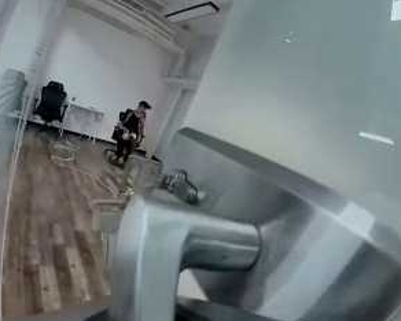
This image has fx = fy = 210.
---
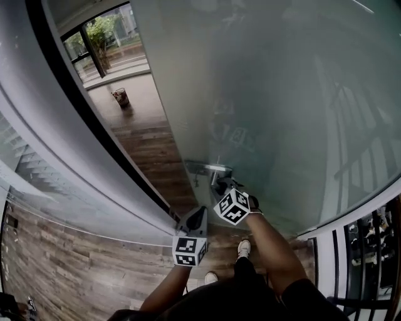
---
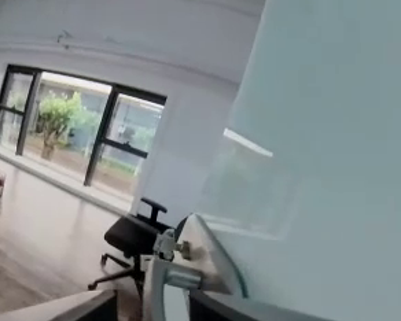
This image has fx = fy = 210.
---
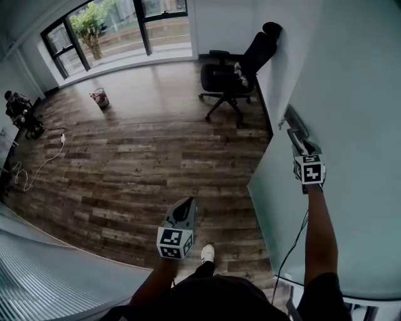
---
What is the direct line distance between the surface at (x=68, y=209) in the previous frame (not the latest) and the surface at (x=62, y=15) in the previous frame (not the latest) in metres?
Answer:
The distance is about 3.12 meters.
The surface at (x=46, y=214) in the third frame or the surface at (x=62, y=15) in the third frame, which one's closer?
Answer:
The surface at (x=46, y=214) in the third frame is closer.
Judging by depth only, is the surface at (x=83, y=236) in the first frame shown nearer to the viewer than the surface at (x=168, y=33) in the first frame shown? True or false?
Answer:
True.
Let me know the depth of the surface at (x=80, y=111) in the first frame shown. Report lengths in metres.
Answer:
It's 4.22 meters away.
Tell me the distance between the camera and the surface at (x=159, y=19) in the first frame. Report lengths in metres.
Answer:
The surface at (x=159, y=19) in the first frame sits about 4.27 meters away.
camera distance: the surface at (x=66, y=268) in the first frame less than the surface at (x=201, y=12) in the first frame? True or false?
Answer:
True.
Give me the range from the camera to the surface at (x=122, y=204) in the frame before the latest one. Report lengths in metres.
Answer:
Roughly 2.98 meters from the viewpoint.
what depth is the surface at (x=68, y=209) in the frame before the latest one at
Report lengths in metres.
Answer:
Roughly 2.21 meters.
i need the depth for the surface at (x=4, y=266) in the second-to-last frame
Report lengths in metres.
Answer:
Roughly 0.90 meters from the viewpoint.
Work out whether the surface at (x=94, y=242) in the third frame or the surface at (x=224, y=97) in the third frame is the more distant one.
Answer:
I'd go with the surface at (x=224, y=97) in the third frame.
